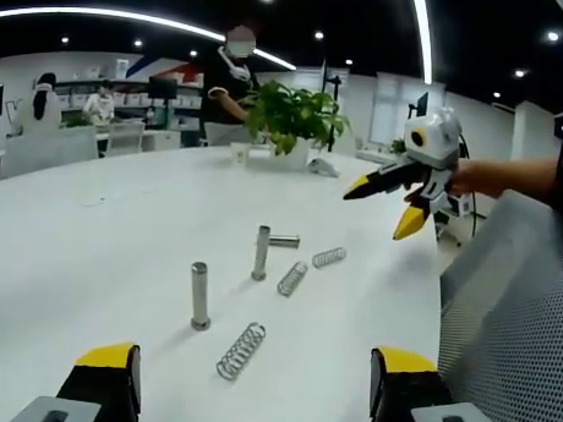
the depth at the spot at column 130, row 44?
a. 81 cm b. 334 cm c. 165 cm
b
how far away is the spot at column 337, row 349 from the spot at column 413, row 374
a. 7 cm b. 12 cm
b
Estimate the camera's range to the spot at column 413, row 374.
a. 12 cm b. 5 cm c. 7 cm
c
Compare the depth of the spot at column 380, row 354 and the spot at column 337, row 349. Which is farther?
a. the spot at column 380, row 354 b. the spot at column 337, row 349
b
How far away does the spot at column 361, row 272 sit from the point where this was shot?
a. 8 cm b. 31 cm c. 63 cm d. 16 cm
b
